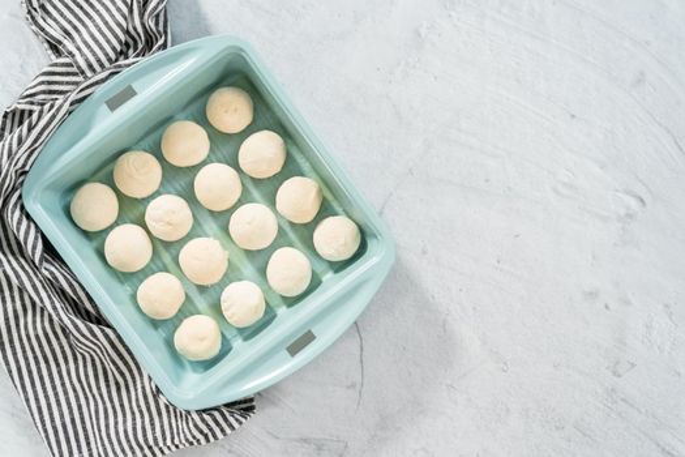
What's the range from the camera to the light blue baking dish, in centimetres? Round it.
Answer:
126
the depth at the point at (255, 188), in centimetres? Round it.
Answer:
130
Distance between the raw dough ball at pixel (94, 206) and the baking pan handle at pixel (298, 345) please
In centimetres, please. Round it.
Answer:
26
